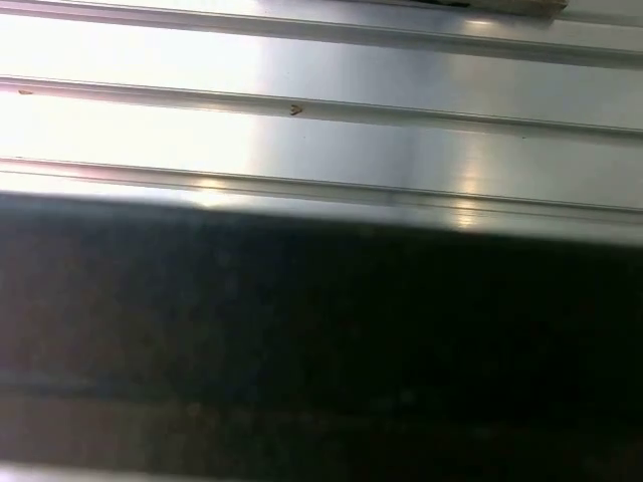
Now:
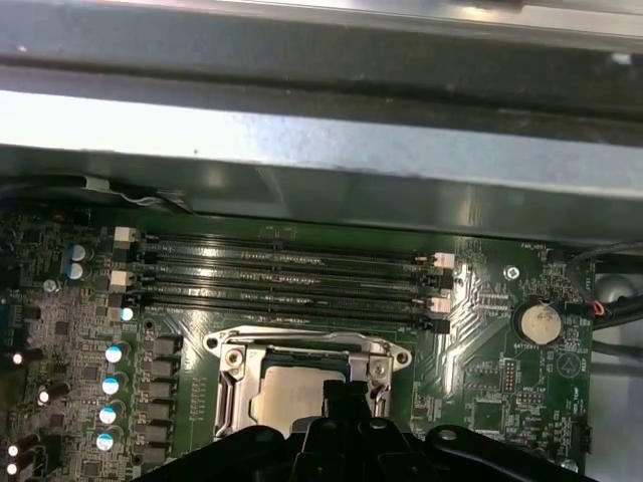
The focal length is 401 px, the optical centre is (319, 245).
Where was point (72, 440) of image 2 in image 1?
out of view
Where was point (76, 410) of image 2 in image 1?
out of view
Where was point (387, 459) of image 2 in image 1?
on the gripper
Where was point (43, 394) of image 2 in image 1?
out of view
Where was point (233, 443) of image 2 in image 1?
on the gripper
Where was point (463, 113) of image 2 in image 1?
moved
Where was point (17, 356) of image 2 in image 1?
out of view
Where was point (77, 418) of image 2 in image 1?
out of view
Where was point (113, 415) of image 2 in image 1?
out of view
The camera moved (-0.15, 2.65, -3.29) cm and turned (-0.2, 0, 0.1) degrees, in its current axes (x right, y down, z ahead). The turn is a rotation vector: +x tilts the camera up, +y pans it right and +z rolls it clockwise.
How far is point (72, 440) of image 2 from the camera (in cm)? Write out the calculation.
Same point in image 1: out of view, so can't triangulate
Depth ≈ 19.3 cm
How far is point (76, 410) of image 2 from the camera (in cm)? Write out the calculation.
Same point in image 1: out of view, so can't triangulate
Depth ≈ 19.3 cm
